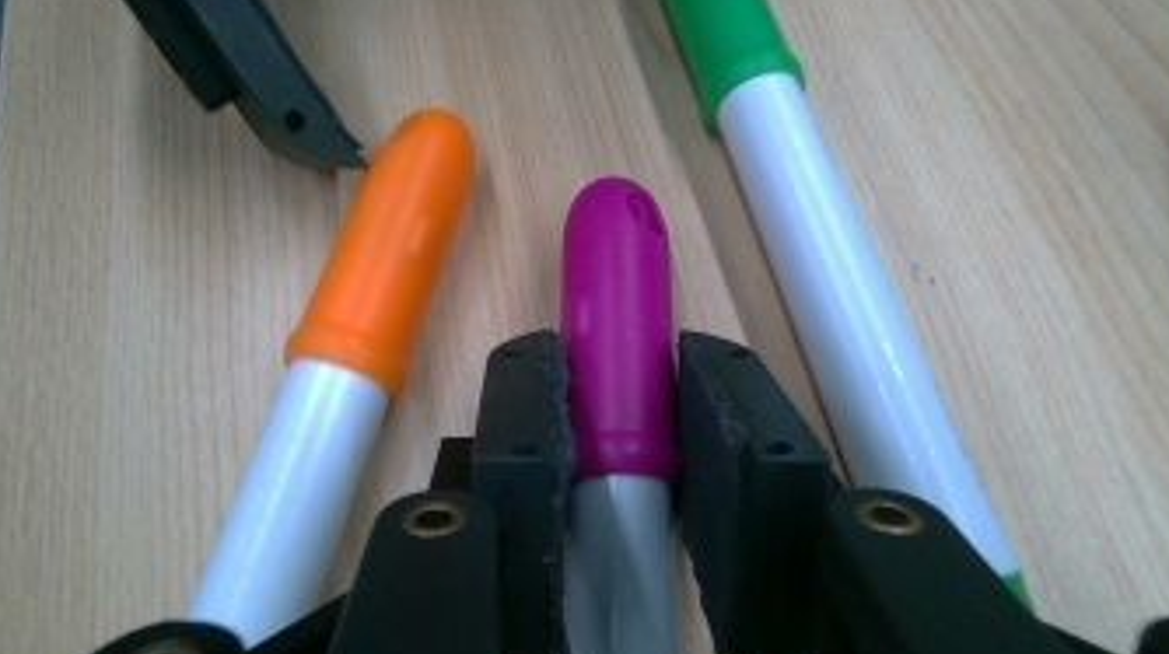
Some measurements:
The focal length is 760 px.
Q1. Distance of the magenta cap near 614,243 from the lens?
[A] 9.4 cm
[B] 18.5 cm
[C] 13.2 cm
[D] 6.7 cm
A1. A

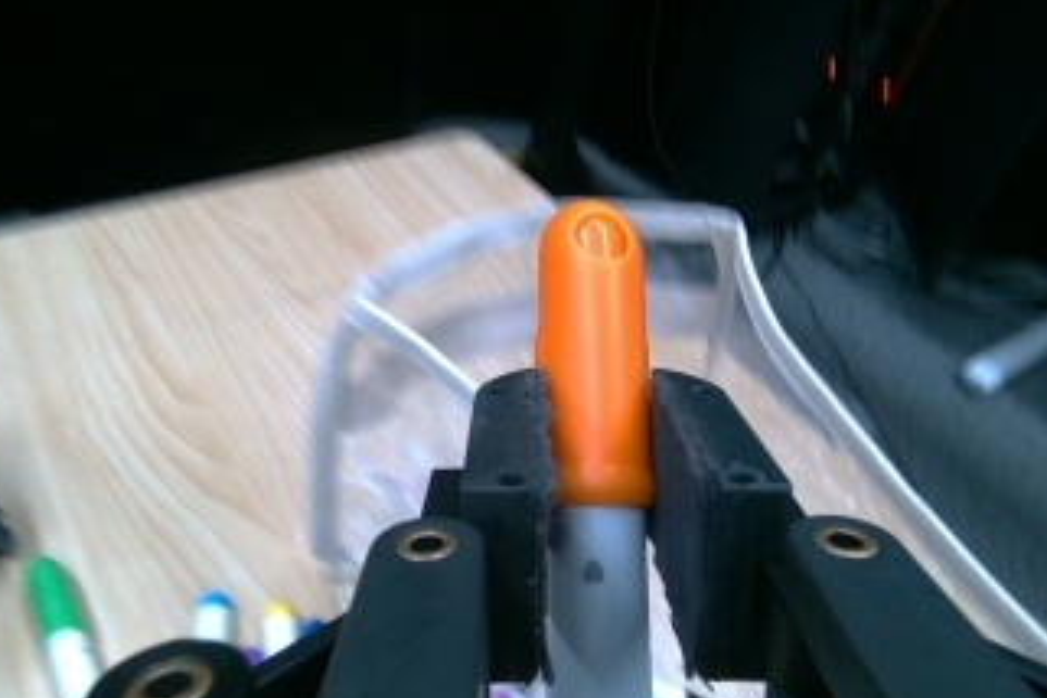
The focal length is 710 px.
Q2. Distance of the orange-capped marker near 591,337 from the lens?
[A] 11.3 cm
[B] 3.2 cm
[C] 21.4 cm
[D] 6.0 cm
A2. A

